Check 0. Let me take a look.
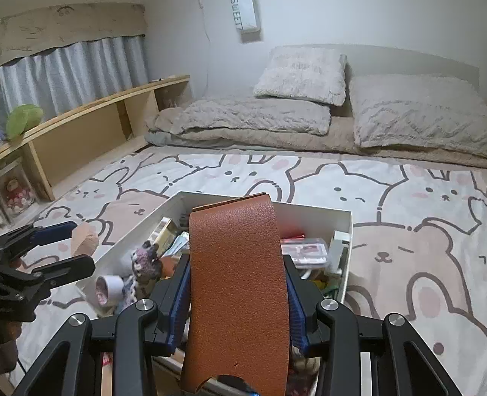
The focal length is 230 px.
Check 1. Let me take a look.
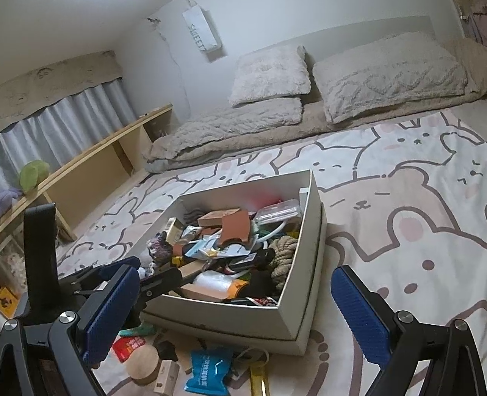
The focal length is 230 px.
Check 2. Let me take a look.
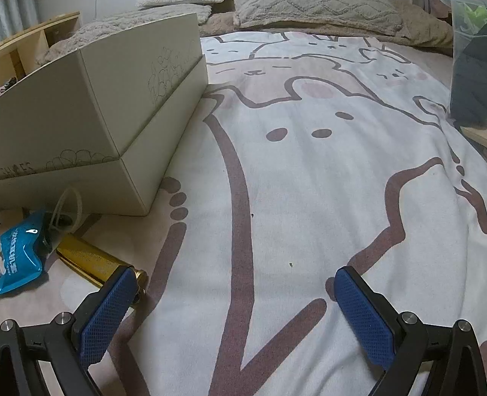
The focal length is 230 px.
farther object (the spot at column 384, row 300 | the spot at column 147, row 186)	the spot at column 147, row 186
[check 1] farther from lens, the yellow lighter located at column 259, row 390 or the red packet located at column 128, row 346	the red packet
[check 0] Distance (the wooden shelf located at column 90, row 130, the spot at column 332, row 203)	117.4 centimeters
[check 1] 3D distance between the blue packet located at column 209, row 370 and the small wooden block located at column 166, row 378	6.5 centimeters
